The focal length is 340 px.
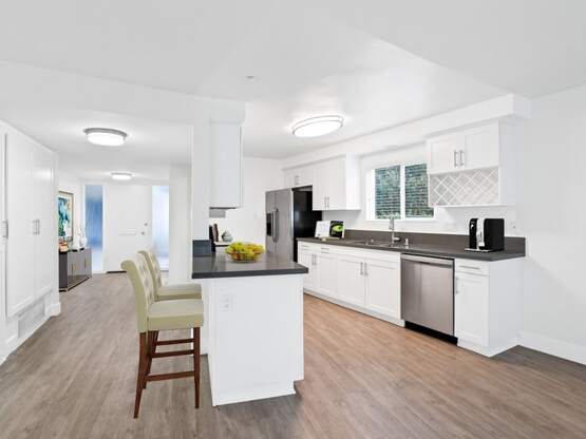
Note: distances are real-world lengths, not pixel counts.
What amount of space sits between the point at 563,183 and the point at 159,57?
3665 millimetres

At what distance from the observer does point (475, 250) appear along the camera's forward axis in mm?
3543

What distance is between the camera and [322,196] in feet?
18.8

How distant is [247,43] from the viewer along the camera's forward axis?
220 centimetres

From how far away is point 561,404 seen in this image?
2414mm

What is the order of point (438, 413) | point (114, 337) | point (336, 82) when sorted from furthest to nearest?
point (114, 337) > point (336, 82) > point (438, 413)

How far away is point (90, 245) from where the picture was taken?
7.57m

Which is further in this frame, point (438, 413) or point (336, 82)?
point (336, 82)

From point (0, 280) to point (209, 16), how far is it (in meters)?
2.82

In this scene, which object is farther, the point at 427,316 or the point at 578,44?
the point at 427,316

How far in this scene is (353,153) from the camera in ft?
17.0

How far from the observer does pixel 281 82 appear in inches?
113

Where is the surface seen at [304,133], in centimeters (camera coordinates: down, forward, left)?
(-103, 406, -13)

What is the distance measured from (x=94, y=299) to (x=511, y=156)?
5.86 metres

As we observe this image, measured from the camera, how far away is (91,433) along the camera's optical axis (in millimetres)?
1958

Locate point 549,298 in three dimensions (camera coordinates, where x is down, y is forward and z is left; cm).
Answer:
(75, 336, -244)

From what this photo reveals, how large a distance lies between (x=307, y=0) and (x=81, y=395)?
295 centimetres

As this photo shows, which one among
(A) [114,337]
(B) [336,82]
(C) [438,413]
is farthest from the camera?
(A) [114,337]

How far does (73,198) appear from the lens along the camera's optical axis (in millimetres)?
7158

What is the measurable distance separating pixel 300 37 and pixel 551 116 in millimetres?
2718

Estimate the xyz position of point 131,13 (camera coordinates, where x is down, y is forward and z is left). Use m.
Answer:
(-1.13, 1.82, 0.89)

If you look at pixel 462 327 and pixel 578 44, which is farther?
pixel 462 327

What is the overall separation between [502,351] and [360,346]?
1332 mm
